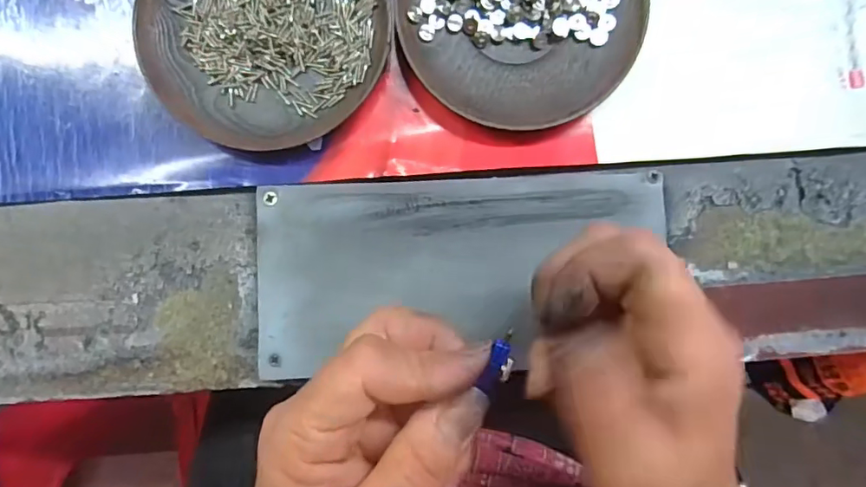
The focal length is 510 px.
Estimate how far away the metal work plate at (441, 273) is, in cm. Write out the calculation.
Edges: (257, 255), (664, 236)
Actual size ~ 19.5 cm
Size in pixels = sqrt((664 - 257)**2 + (255 - 236)**2) = 407 px
Depth = focal length * actual size / size in pixels = 510 * 19.5 / 407 = 24.4 cm
